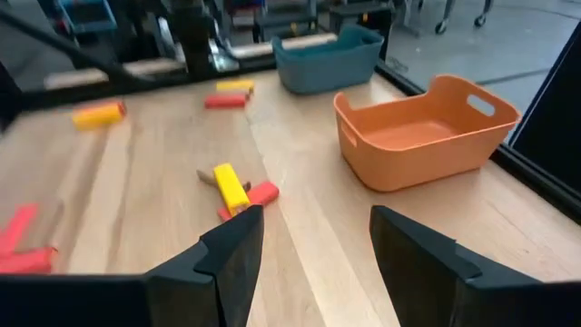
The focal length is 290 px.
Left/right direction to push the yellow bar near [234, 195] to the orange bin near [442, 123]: right.
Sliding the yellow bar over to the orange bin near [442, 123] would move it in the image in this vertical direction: up.
